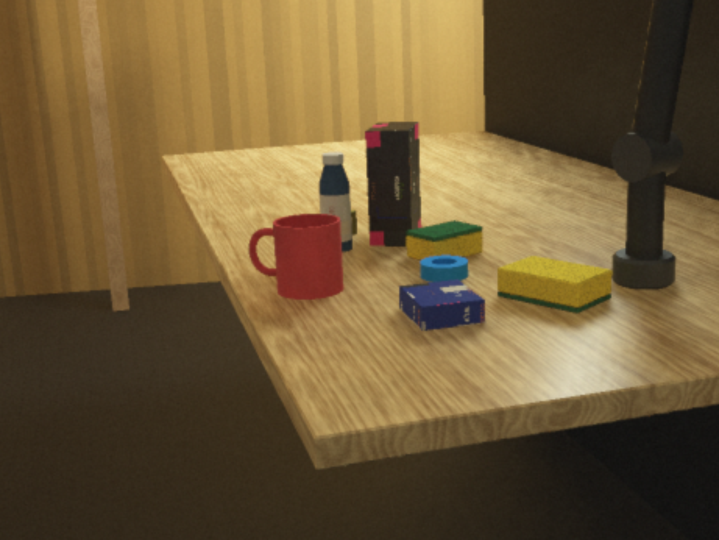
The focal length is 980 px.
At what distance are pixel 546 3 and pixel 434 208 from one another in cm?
75.2

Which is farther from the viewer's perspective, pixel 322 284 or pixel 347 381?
pixel 322 284

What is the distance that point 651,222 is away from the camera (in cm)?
113.4

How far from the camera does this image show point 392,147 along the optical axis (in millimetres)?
1360

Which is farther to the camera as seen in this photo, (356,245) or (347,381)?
(356,245)

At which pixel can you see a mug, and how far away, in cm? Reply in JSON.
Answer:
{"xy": [304, 255], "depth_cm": 115.0}

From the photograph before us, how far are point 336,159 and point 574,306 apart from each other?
0.430 meters

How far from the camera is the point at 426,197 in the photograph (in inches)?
68.15

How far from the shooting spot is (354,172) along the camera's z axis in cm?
201.5

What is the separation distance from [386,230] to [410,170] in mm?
91

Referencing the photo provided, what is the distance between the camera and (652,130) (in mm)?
1102

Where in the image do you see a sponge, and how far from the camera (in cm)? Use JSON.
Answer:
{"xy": [445, 241], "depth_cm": 129.4}

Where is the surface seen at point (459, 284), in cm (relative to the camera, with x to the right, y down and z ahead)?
(11.2, 1.7, 110.2)

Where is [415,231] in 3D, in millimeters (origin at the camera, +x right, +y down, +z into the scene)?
(75, -51, 1318)

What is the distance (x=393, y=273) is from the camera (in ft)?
4.125

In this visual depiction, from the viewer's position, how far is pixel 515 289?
112.2 cm

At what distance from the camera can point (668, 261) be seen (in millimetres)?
1138

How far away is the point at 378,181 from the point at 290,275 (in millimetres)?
273

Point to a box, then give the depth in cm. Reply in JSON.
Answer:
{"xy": [442, 305], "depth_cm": 103.4}

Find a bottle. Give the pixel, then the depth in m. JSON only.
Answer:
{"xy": [336, 195], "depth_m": 1.355}
